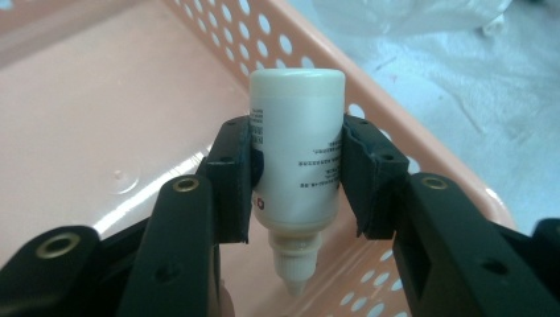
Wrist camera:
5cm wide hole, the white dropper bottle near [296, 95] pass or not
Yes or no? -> yes
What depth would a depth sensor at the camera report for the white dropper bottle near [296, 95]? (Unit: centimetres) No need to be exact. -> 9cm
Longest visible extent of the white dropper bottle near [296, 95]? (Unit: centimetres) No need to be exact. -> 8cm
